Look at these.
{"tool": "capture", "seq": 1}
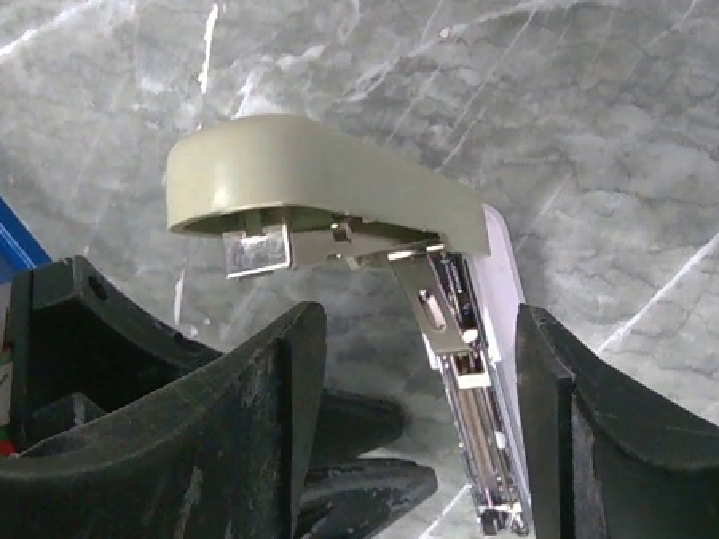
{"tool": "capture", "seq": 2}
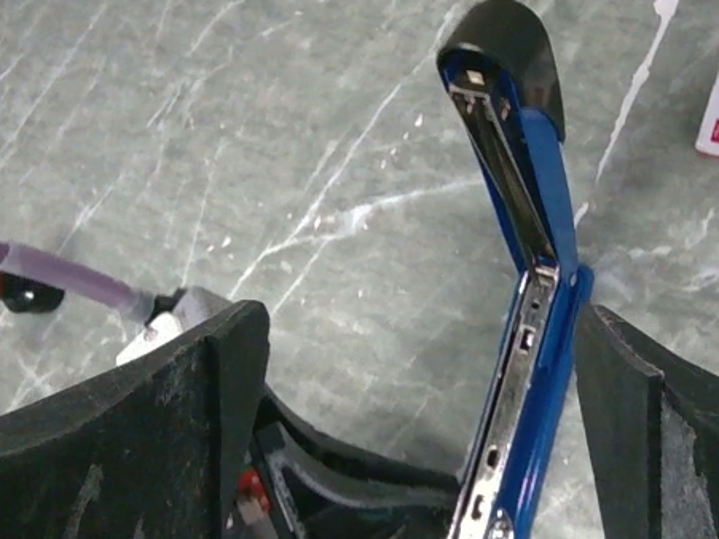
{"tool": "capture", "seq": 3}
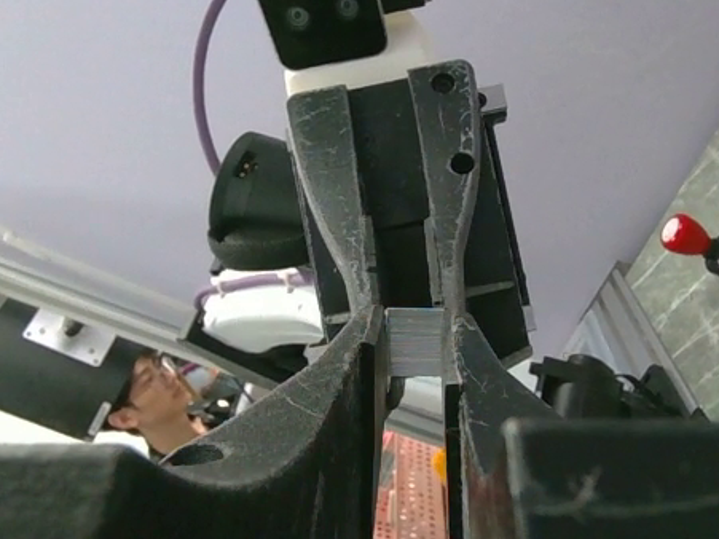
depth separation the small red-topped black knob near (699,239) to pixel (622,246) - 227 mm
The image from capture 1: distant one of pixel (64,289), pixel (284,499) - Pixel (64,289)
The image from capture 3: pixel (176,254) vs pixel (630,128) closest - Pixel (630,128)
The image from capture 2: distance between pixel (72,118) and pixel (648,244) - 408 mm
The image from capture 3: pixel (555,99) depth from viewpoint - 737 mm
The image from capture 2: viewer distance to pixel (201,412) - 117 mm
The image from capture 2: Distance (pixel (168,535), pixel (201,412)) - 20 mm
